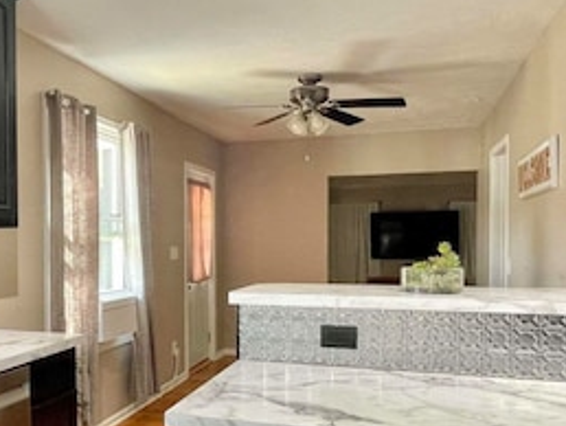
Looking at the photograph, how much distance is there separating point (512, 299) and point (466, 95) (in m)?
3.47

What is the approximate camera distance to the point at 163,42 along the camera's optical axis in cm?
343

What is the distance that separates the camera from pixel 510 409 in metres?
1.50

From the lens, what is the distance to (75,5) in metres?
2.84

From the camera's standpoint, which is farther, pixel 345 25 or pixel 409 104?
pixel 409 104

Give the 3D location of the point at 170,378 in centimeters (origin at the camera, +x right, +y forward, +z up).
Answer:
(-104, 509, -150)

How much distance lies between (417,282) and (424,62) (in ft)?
8.06

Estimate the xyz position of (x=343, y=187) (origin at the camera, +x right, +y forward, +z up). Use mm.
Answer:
(645, 6945, 262)

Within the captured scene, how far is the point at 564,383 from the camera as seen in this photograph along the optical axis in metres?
1.76

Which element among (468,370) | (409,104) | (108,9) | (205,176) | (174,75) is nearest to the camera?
(468,370)

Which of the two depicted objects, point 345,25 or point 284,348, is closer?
point 284,348

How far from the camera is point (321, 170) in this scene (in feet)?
22.0

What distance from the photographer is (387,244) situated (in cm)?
694

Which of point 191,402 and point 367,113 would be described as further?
point 367,113

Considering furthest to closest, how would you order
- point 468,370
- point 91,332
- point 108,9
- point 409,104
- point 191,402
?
point 409,104
point 91,332
point 108,9
point 468,370
point 191,402

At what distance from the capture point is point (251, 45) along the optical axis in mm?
3538

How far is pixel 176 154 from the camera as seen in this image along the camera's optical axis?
18.0 feet

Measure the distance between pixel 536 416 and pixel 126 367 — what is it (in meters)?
3.39

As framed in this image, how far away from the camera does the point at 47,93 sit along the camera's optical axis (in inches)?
130

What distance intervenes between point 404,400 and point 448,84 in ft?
11.6

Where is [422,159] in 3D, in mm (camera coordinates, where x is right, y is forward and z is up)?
(1425, 6510, 539)

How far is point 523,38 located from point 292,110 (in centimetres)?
147

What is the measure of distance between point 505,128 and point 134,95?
2864 mm
